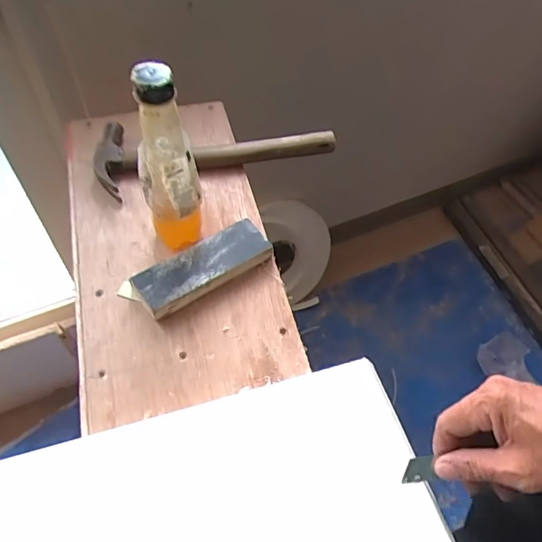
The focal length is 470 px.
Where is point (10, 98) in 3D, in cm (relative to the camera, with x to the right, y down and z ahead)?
(-40.3, -26.7, 73.1)

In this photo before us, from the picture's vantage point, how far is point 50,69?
0.685m

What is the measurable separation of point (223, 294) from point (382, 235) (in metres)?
1.256

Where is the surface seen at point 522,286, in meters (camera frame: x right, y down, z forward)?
(0.787, 0.049, 1.482)

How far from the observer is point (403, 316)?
1400mm

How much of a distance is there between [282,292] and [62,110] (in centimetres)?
51.0

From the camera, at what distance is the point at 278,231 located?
1245 millimetres

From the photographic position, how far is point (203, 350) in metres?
0.441

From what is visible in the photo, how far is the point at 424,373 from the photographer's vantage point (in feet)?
4.265

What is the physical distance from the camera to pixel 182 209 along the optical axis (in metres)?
0.450

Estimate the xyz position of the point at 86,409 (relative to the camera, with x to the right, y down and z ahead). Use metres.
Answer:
(-0.157, 0.118, 0.403)

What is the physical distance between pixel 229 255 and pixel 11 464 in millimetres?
256

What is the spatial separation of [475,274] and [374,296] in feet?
1.236

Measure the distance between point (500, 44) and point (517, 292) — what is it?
28.73 inches

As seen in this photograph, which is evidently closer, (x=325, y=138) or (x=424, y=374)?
(x=325, y=138)

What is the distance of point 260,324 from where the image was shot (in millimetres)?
461

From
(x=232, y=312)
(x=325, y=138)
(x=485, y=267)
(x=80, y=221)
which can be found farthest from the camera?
(x=485, y=267)

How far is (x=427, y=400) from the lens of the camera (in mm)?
1241

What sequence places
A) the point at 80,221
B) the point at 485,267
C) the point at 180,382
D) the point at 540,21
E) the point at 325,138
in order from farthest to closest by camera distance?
the point at 485,267 → the point at 540,21 → the point at 325,138 → the point at 80,221 → the point at 180,382

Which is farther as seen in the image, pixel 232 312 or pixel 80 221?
pixel 80 221

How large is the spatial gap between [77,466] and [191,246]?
229 millimetres

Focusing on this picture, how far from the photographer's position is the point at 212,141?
625mm

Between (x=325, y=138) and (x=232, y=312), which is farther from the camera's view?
(x=325, y=138)
